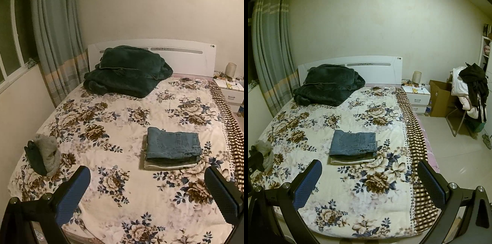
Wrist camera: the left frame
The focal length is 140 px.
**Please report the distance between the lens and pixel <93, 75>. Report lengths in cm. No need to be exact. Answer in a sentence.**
Pixel <93, 75> sits 138 cm from the camera.

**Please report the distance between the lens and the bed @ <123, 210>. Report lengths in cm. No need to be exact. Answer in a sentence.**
The bed @ <123, 210> sits 57 cm from the camera.

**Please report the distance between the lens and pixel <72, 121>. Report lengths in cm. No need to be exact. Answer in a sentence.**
Pixel <72, 121> sits 111 cm from the camera.

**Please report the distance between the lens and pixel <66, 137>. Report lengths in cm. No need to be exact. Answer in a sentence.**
Pixel <66, 137> sits 99 cm from the camera.

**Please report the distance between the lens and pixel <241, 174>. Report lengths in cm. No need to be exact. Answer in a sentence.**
Pixel <241, 174> sits 52 cm from the camera.

